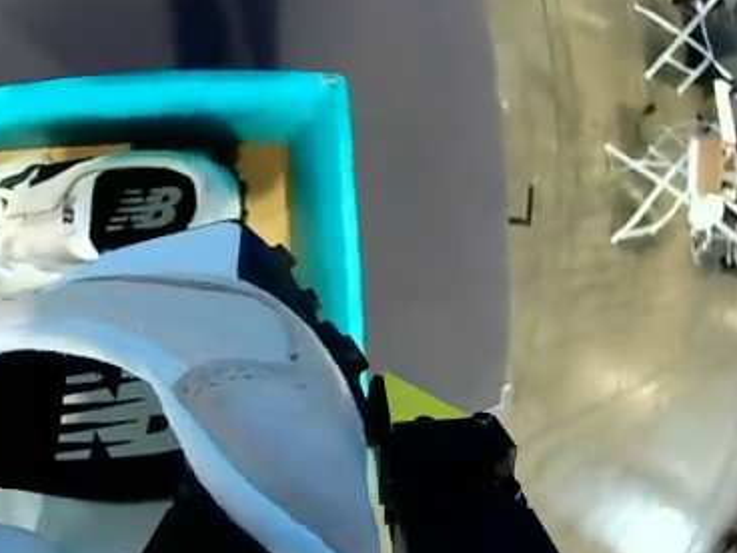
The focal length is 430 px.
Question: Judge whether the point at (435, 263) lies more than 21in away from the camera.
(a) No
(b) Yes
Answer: a

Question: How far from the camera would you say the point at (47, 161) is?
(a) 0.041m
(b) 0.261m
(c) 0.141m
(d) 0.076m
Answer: b

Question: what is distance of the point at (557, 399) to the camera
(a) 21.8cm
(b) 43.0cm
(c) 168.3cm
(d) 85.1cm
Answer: c

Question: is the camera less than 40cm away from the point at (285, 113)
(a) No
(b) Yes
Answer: b

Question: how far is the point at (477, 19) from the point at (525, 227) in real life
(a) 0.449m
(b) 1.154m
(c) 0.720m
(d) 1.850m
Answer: b

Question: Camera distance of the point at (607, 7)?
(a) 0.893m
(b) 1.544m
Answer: b

